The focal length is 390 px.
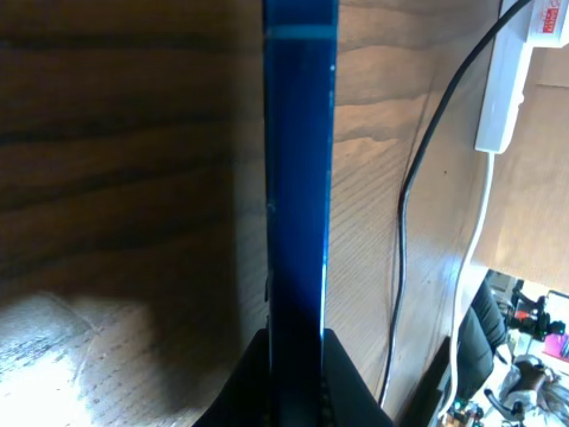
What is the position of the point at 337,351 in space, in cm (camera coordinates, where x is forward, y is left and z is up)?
(7.8, -1.1, -2.8)

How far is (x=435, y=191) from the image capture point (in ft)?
1.011

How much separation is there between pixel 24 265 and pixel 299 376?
0.058m

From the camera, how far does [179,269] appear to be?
10.9cm

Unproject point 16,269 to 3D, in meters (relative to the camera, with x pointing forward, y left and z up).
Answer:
(0.076, 0.052, -0.011)

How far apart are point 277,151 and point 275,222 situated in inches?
0.45

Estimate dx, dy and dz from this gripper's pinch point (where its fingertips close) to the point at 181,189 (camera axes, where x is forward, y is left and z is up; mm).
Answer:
(7, 30, 40)

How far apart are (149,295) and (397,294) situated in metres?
0.234

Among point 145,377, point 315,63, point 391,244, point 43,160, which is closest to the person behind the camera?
point 315,63

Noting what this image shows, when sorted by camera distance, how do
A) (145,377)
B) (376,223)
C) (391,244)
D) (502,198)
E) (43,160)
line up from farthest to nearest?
(502,198), (391,244), (376,223), (145,377), (43,160)

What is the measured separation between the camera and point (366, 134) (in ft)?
0.599

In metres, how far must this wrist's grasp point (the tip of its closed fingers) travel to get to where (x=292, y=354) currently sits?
0.028

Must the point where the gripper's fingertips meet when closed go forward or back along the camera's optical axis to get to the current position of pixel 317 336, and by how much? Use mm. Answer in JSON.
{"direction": "back", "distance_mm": 27}

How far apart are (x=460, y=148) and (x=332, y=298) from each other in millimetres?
216

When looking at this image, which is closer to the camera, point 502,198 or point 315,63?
point 315,63

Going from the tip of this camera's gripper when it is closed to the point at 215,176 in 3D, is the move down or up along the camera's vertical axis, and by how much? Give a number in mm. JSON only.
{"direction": "up", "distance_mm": 44}

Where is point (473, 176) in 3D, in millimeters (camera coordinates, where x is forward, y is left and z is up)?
(419, -210, 42)

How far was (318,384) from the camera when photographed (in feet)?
0.232

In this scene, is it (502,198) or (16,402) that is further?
(502,198)

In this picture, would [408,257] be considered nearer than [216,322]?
No

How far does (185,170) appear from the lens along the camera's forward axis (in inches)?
4.01

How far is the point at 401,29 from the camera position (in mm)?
182

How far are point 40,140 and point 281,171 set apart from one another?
48 millimetres

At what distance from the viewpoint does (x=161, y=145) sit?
0.308 ft

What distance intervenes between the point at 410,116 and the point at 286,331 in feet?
0.616

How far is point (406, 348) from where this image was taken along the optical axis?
1.214 feet

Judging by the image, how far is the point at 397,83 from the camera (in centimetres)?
19.4
